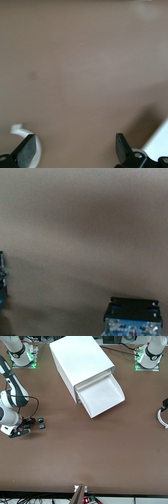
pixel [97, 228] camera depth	17.7 cm
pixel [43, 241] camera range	18.6 cm
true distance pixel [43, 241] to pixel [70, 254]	1.9 cm
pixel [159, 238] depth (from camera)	17.1 cm
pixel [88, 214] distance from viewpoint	17.5 cm
